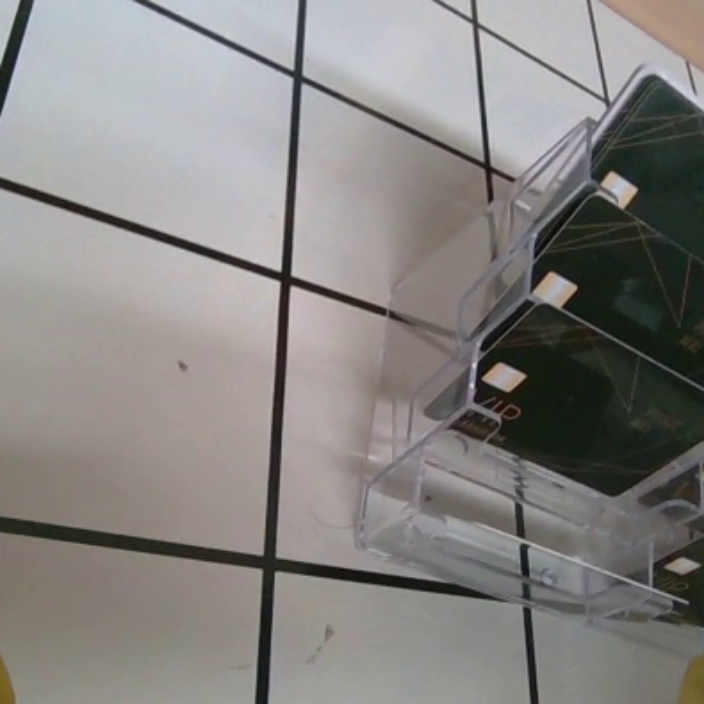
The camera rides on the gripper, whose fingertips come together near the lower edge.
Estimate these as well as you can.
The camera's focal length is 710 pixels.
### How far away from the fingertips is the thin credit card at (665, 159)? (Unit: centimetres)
about 17.2 cm

